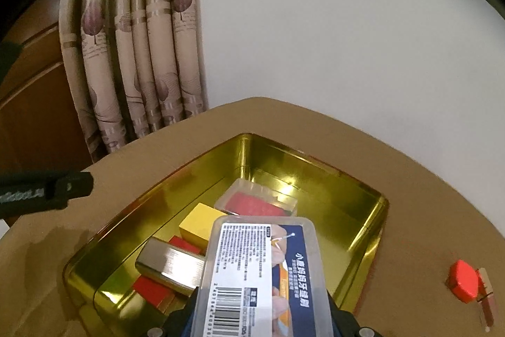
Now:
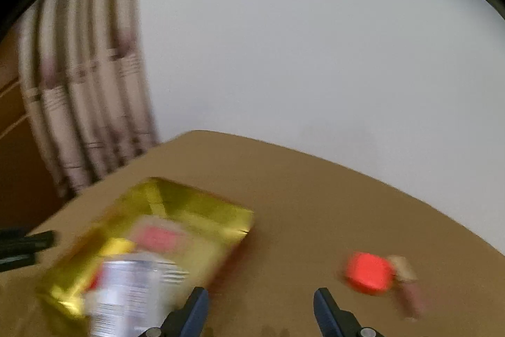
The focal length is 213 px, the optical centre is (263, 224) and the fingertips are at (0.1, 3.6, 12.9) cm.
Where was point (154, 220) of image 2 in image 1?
[245, 185]
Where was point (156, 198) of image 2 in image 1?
[247, 160]
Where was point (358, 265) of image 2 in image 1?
[460, 274]
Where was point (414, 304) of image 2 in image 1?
[492, 315]
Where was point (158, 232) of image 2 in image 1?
[252, 200]
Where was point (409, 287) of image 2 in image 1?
[488, 299]
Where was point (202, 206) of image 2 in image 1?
[301, 177]
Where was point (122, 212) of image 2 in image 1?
[196, 172]
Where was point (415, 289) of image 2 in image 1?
[492, 300]
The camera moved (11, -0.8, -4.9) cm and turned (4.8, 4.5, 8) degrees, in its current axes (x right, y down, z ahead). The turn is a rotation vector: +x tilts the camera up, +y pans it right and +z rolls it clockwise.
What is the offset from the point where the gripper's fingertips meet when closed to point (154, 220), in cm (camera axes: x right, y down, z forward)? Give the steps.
Same point in image 1: (245, 185)
Lens distortion: too large to triangulate
Depth ≈ 27.4 cm
Right of the camera ≈ -15.5 cm
Down from the camera ≈ -0.6 cm
From the fingertips = (right, down, depth) - fingertips = (-15.5, -0.6, 27.4) - (0.1, 3.6, 12.9) = (-15.6, -4.2, 14.5) cm
If I closed now, would that point be between the fingertips? no
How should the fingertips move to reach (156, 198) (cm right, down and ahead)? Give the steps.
Same point in image 1: (247, 160)
Lens distortion: too large to triangulate
Depth ≈ 29.9 cm
Right of the camera ≈ -16.5 cm
Down from the camera ≈ -3.9 cm
From the fingertips = (right, down, depth) - fingertips = (-16.5, -3.9, 29.9) - (0.1, 3.6, 12.9) = (-16.6, -7.5, 17.0) cm
If I closed now, would that point be between the fingertips? no
